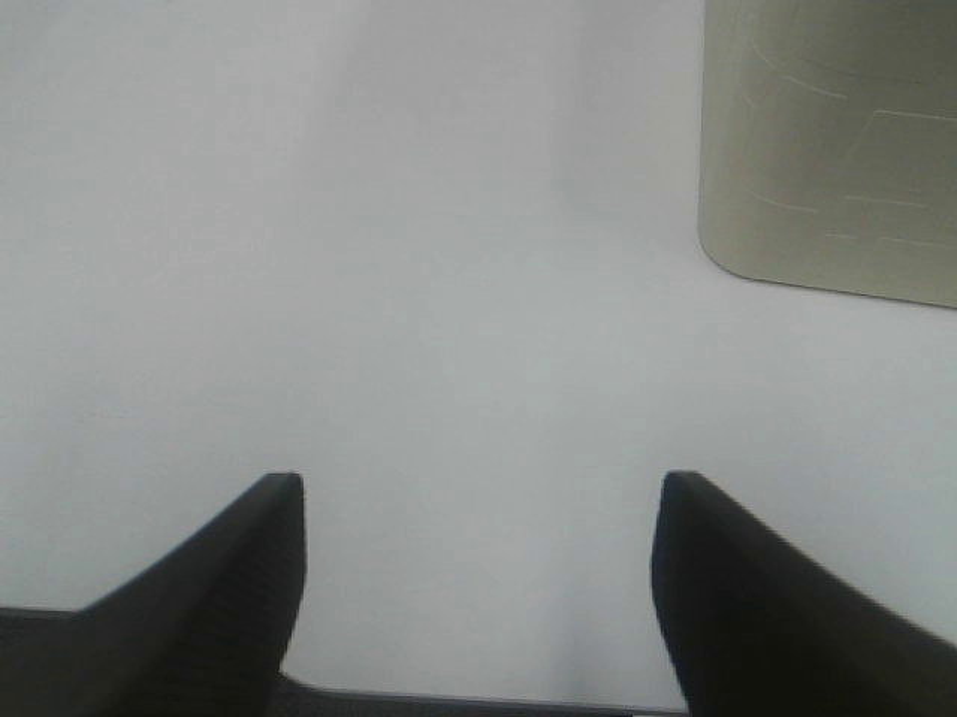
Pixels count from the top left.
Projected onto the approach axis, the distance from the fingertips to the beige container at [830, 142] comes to 9 in.
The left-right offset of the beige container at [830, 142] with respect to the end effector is 6 in right.
